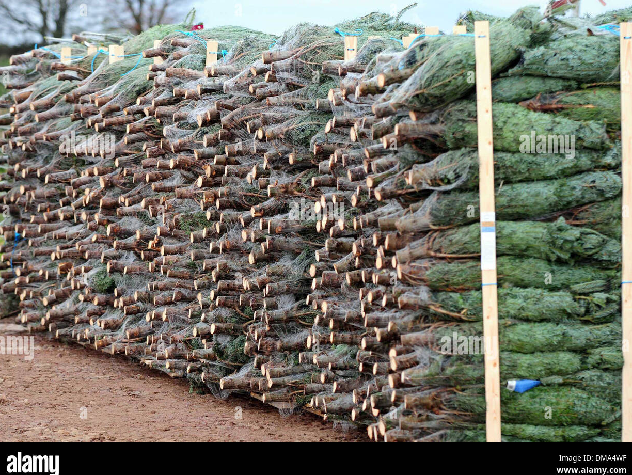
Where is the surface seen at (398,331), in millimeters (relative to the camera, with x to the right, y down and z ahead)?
(591, 672, 5622)

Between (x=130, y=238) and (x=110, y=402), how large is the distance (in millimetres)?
2014

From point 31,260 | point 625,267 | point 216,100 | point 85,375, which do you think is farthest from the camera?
point 31,260

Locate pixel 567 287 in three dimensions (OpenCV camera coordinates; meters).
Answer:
(1.66, 0.33, 5.18)

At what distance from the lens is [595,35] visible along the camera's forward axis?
531 centimetres

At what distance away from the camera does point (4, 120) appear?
39.2ft

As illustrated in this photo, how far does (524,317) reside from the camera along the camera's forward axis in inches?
201

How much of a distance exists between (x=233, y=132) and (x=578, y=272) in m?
3.70

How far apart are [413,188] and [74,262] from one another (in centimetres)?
640

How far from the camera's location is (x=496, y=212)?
515 centimetres

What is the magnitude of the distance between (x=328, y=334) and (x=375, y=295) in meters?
0.97

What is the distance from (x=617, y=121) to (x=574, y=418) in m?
1.99

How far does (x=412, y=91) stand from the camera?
16.6 feet

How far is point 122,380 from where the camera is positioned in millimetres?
9115

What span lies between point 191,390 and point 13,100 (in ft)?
19.0

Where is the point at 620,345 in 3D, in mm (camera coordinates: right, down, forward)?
(2023, 719, 5211)

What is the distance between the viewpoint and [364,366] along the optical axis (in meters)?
6.40

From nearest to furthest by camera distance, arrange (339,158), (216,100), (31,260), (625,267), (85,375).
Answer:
1. (625,267)
2. (339,158)
3. (216,100)
4. (85,375)
5. (31,260)

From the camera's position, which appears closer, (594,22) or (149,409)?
(594,22)

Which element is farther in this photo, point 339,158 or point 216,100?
point 216,100

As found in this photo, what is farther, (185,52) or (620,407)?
(185,52)

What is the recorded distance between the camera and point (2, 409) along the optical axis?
7.72m

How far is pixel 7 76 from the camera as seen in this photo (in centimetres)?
1181
